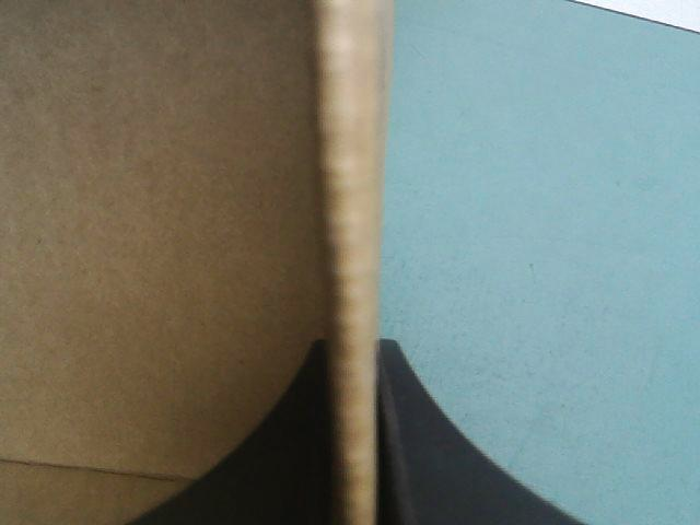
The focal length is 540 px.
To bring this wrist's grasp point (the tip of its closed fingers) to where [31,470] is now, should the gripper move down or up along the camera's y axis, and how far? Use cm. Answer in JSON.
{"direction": "down", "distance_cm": 5.3}

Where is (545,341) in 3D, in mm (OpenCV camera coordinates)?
(126, 67, 348)

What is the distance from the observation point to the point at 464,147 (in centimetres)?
38.8

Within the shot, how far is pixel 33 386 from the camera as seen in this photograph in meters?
0.193

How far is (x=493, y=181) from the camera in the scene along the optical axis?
1.248 feet

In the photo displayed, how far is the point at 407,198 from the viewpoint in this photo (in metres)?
0.376

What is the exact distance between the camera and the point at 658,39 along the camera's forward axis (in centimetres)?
41.4

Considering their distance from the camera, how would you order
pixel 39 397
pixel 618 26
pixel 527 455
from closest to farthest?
pixel 39 397 < pixel 527 455 < pixel 618 26

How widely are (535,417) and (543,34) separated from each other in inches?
11.01

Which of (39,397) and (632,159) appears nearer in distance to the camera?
(39,397)

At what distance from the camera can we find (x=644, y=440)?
0.331 metres

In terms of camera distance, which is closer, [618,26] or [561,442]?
[561,442]

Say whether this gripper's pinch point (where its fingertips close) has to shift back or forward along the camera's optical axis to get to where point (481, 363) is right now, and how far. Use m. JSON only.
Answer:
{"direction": "forward", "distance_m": 0.222}

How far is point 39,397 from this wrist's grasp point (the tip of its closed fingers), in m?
0.134

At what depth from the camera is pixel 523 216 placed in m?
0.373

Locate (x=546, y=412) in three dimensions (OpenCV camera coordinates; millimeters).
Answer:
(122, 108, 336)

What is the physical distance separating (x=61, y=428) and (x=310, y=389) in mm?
144

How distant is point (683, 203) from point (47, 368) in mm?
389

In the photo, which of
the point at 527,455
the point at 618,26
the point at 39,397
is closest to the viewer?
the point at 39,397

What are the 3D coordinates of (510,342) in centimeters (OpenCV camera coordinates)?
(10.3, 6.8, 34.8)

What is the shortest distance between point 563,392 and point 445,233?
0.124 meters

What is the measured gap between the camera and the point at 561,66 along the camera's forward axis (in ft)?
1.337

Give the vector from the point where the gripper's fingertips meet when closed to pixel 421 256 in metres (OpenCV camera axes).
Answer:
(0.048, -0.019, 0.241)

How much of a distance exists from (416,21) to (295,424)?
39.3cm

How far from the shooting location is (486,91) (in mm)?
401
